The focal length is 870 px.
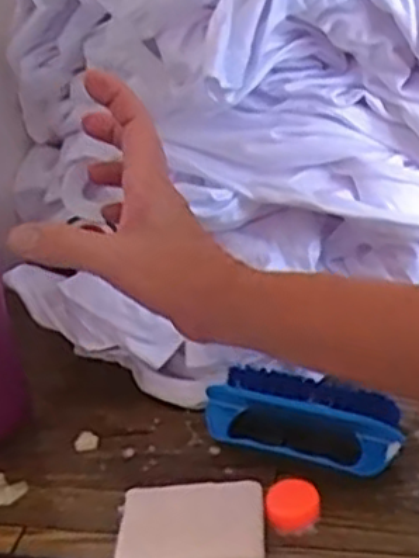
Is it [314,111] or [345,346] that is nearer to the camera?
[345,346]

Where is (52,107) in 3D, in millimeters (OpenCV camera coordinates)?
(-131, -145, 746)

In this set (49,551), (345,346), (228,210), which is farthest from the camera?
(228,210)

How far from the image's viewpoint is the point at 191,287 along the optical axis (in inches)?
17.32

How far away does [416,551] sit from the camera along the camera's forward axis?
0.471 meters

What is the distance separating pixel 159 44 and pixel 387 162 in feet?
0.537

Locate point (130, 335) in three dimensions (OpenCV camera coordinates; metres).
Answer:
(-0.053, 0.038, 0.589)

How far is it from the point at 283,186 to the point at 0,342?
22.3 centimetres

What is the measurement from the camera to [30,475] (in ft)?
1.827

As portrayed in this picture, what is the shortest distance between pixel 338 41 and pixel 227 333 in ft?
0.692

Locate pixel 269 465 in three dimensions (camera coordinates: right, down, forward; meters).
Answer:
(0.037, 0.115, 0.532)

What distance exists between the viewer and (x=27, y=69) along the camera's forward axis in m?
0.723

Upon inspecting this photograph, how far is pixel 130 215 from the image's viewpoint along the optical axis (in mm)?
456

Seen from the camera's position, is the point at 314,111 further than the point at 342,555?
Yes

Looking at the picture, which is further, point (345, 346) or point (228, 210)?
point (228, 210)

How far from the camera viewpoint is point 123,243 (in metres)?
0.435

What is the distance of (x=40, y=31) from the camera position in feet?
2.334

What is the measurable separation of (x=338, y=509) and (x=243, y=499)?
5.5 centimetres

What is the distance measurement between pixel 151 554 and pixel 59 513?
0.254 ft

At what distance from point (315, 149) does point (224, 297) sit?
15.0 cm

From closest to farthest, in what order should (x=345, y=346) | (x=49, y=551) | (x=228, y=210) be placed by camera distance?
(x=345, y=346)
(x=49, y=551)
(x=228, y=210)

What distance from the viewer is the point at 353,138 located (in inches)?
21.38

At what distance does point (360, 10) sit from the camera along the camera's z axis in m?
0.518
